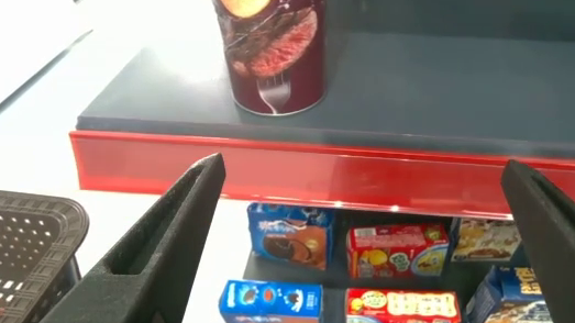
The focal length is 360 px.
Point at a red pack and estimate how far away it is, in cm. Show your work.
Position in the image: (391, 315)
Edge pixels: (348, 314), (460, 318)
Apparent size = sqrt((460 - 348)**2 + (318 - 314)**2) = 112 px
True size ~ 15.5 cm
Distance = focal length * true size / apparent size = 360 * 15.5 / 112 = 49.8 cm
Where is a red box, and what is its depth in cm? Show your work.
Position in the image: (394, 251)
Edge pixels: (348, 252), (447, 249)
Apparent size = sqrt((447 - 348)**2 + (252 - 249)**2) = 99 px
True size ~ 15.8 cm
Distance = focal length * true size / apparent size = 360 * 15.8 / 99 = 57.5 cm
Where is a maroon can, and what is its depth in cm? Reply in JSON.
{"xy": [272, 17], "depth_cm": 19.7}
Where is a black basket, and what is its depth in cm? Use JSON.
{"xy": [34, 224], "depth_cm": 27.2}
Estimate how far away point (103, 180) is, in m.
0.249
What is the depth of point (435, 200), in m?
0.236
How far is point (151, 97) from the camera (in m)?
0.256
